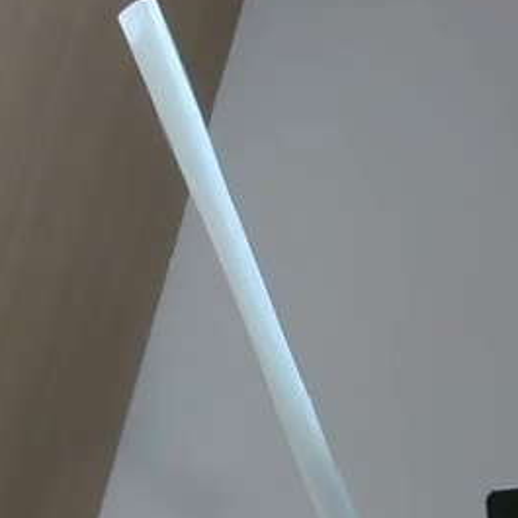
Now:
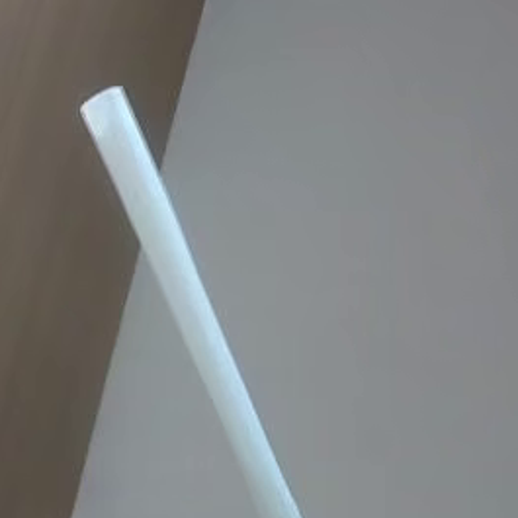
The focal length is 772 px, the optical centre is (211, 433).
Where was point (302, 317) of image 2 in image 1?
[346, 266]
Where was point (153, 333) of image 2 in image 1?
[197, 279]
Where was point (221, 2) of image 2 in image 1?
out of view
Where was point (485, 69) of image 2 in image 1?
out of view
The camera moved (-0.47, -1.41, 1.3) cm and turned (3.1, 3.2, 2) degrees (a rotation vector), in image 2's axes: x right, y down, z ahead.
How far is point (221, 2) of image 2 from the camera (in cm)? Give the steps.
Same point in image 1: out of view, so can't triangulate
Depth by eye ≈ 98.1 cm
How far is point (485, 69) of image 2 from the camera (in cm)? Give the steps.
Same point in image 1: out of view, so can't triangulate
Depth by eye ≈ 86.6 cm
